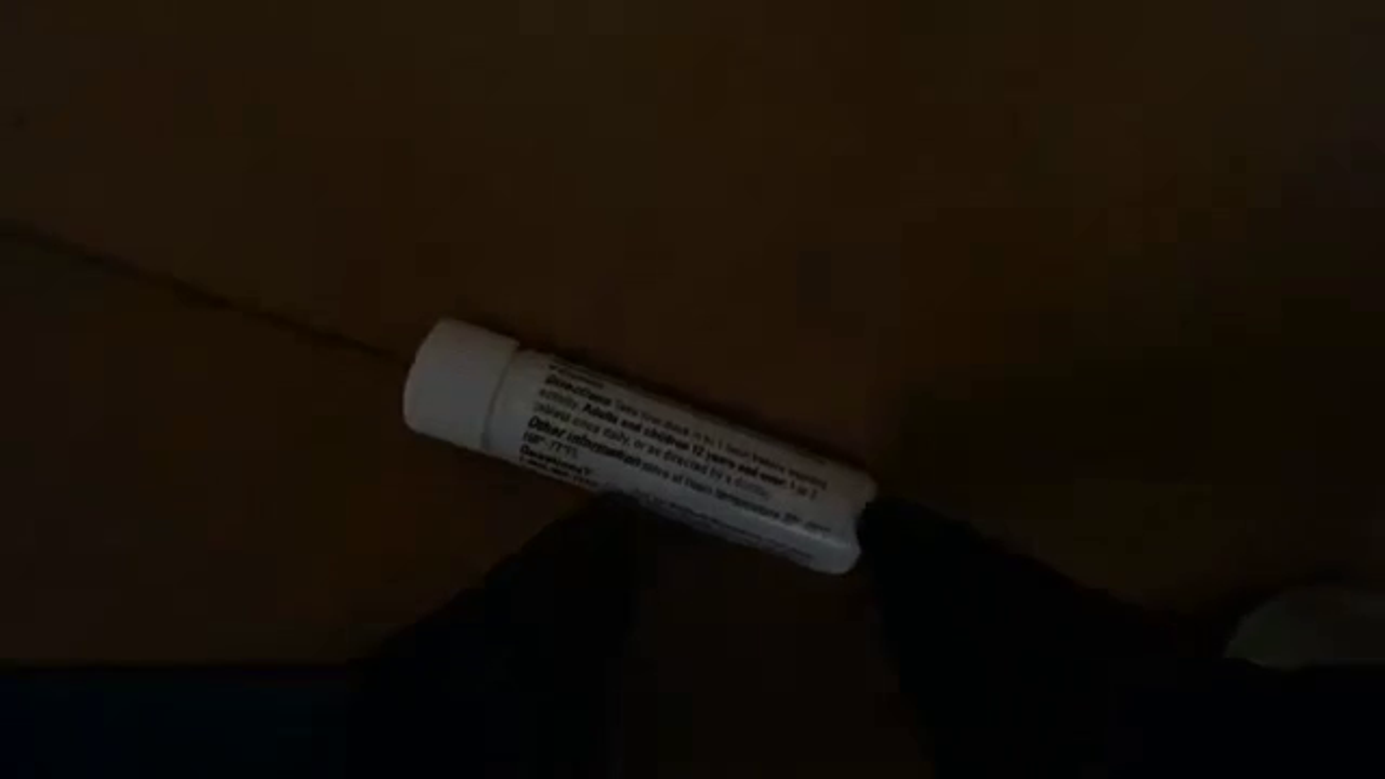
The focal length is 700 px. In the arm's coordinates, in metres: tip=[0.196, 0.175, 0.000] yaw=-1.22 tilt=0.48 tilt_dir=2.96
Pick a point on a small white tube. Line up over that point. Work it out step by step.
Small white tube: at (630, 453)
Spot straight below the gripper: (762, 518)
Offset right in the picture ~ -0.020 m
Offset up in the picture ~ 0.013 m
Picture right, in the arm's axes = (cos(yaw), sin(yaw)) = (cos(-1.22), sin(-1.22)) = (0.344, -0.939)
Picture up, in the arm's axes = (-sin(yaw), cos(yaw)) = (0.939, 0.344)
Move = offset right * picture right + offset up * picture up = -0.020 * (0.344, -0.939) + 0.013 * (0.939, 0.344) = (0.005, 0.023) m
New position = tip + move = (0.196, 0.175) + (0.005, 0.023) = (0.201, 0.198) m
Length of the move = sqrt(0.005**2 + 0.023**2) = 0.024 m
Lined up before moving (within 0.02 m)? 0.024 >= 0.02, so no
